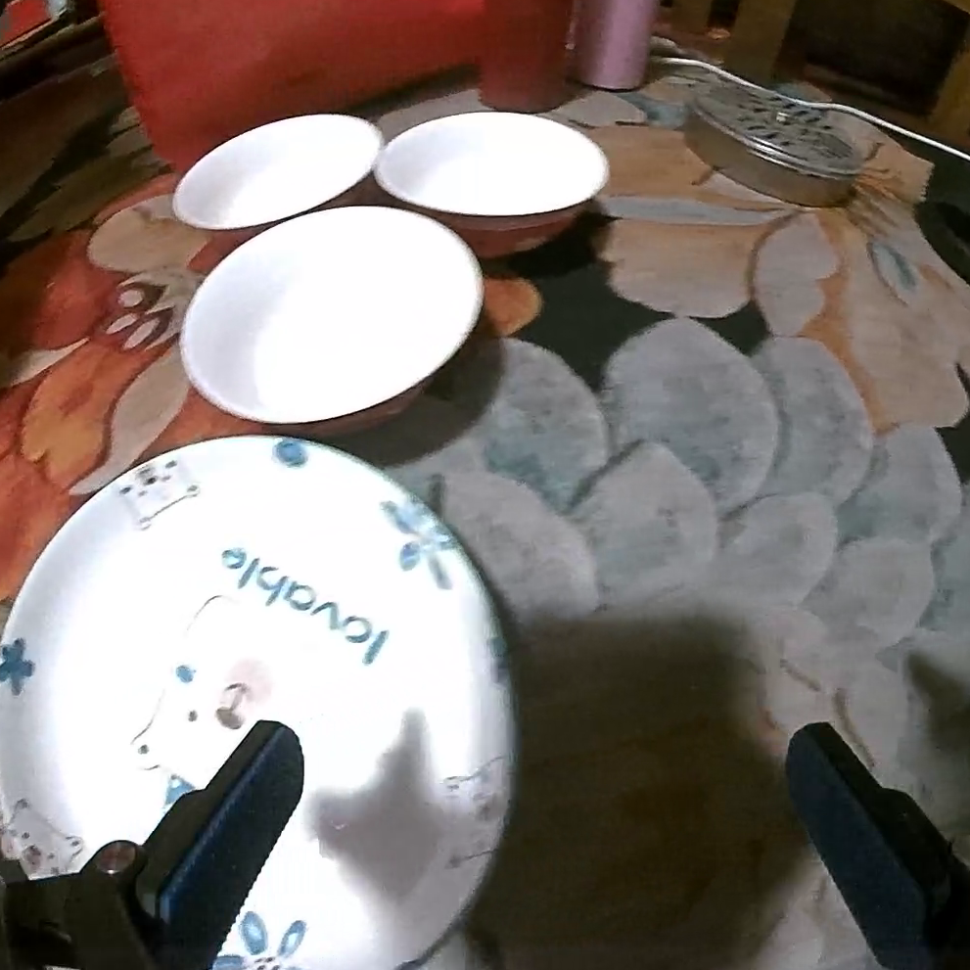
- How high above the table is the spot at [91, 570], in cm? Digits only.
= 2.4
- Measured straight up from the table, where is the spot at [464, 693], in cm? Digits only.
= 1.9
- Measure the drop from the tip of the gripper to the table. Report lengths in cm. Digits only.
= 6.9
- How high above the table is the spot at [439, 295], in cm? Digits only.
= 3.9
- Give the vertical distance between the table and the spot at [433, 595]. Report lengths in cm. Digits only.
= 2.1
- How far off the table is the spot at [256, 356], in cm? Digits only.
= 2.3
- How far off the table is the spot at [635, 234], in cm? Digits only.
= 0.0
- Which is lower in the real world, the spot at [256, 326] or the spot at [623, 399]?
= spot at [623, 399]
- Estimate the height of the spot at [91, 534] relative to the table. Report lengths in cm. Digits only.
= 3.1
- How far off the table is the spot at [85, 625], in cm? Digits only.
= 1.8
